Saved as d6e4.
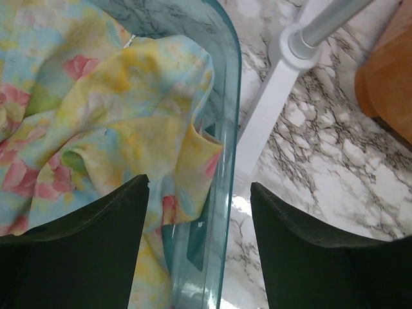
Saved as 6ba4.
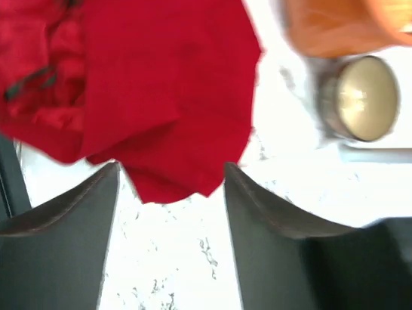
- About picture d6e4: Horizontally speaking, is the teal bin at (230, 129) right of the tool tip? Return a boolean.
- True
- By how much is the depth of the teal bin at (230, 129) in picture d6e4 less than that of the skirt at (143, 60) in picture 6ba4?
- 10.4 centimeters.
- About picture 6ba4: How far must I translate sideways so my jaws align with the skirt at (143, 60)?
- Left: 3.4 centimeters.
